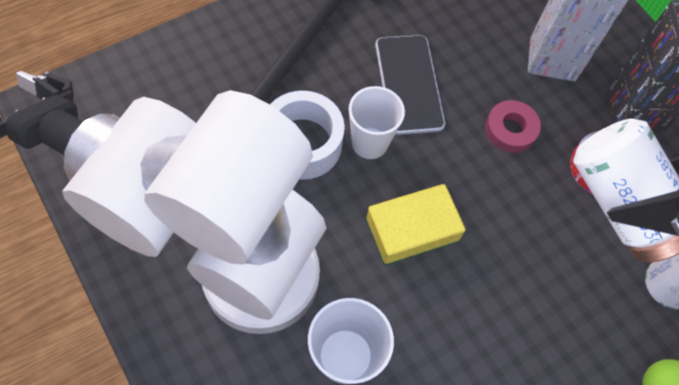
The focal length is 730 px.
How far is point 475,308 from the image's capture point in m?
0.885

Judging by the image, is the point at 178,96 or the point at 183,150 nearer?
the point at 183,150

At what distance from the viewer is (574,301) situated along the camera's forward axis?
2.943 feet

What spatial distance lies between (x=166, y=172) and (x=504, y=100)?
559 mm

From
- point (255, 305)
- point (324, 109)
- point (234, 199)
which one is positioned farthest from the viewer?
point (324, 109)

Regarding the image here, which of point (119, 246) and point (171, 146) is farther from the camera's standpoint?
point (119, 246)

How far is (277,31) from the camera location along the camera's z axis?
3.408 ft

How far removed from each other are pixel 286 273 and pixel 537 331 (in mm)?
331

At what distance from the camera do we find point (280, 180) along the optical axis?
2.069 feet

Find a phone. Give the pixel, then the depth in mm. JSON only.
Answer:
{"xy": [412, 82], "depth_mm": 1007}

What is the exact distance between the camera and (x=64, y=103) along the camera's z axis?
2.547ft

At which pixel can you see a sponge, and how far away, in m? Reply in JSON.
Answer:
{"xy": [414, 224], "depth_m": 0.882}

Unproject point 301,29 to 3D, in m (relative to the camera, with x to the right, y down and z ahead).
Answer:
(-0.053, -0.228, 1.014)

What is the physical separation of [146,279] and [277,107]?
27.0cm

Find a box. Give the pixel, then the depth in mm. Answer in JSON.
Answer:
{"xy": [657, 72], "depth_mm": 887}

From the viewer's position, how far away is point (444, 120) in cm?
98.6

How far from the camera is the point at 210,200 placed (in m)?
0.590

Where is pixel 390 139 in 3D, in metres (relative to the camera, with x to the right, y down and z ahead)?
(0.064, -0.066, 0.916)

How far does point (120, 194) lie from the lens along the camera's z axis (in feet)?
2.128

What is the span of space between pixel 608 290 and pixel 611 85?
0.292 meters
